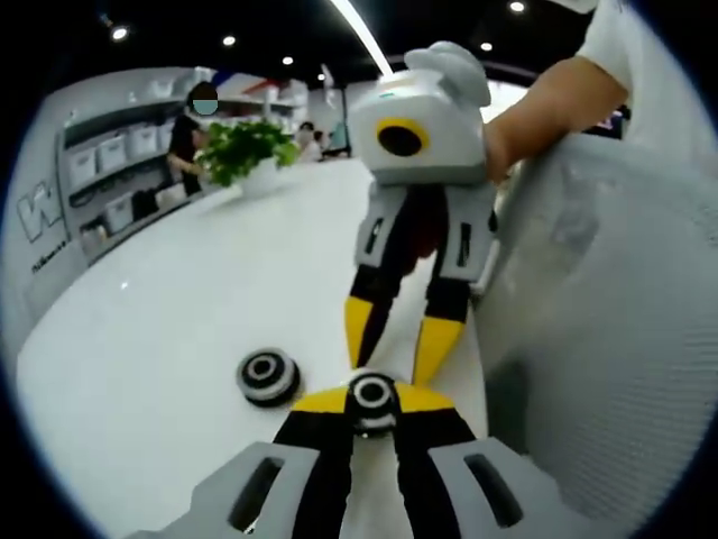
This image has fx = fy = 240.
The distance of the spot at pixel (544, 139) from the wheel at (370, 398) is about 26.8 cm.
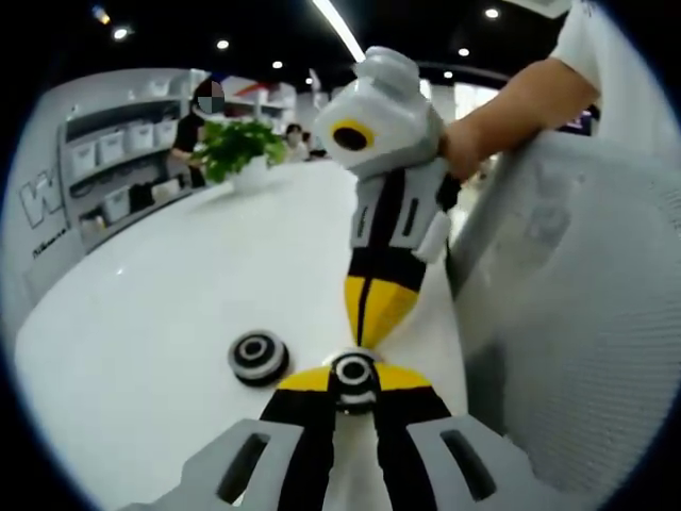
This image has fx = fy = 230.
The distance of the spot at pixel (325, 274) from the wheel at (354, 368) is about 13.9 cm.
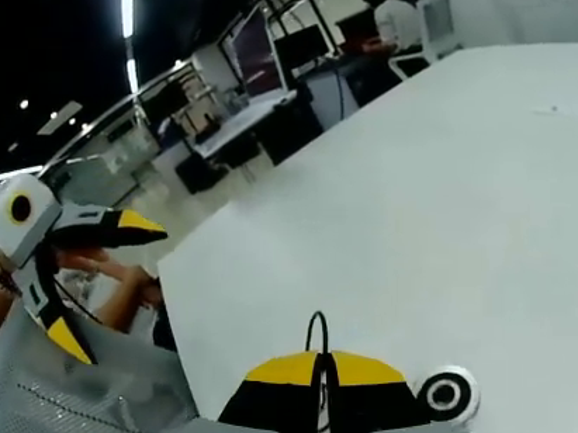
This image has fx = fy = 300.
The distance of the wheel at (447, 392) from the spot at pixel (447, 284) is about 9.9 cm.
